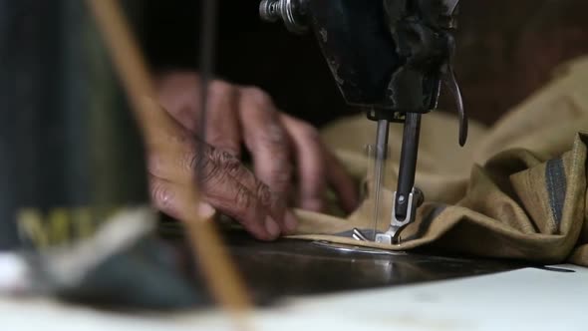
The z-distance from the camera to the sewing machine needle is 605 mm.
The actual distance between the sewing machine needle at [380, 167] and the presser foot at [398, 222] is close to 34 mm.
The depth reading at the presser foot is 581 mm.
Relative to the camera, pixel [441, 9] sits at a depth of 560 mm.
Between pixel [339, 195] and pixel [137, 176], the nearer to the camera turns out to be pixel [137, 176].
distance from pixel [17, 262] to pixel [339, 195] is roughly 333 mm
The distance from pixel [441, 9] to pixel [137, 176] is 208 mm.
